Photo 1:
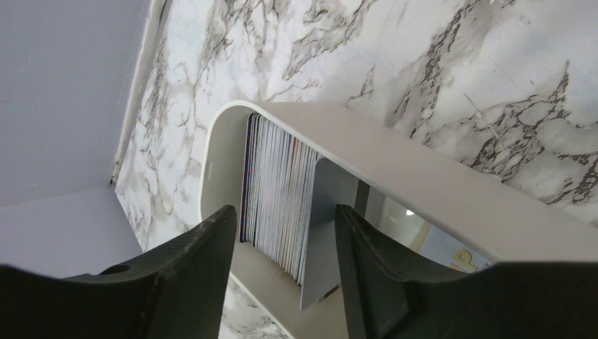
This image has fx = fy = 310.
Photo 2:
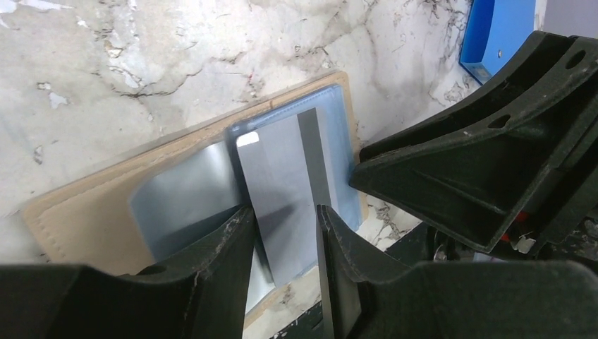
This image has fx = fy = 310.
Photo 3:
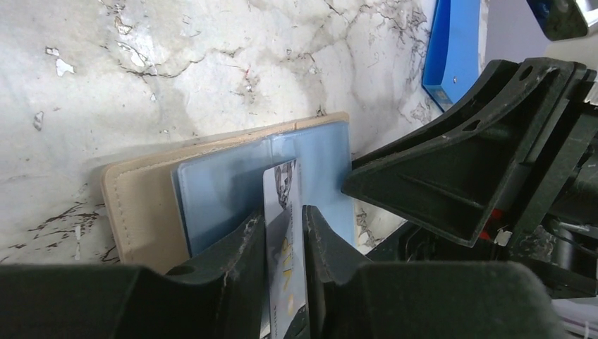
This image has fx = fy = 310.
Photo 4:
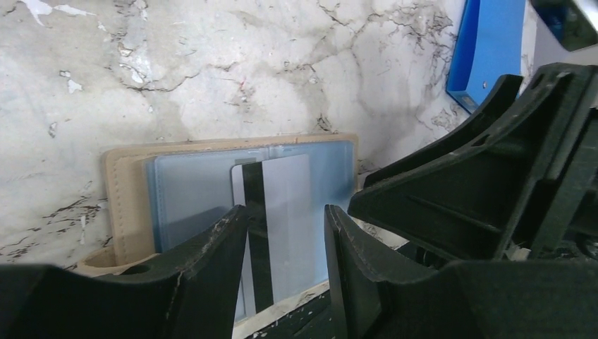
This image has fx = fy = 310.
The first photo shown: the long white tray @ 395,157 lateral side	right
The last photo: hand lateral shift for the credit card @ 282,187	left by 0.4 centimeters
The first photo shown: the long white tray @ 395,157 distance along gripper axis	0.8 centimeters
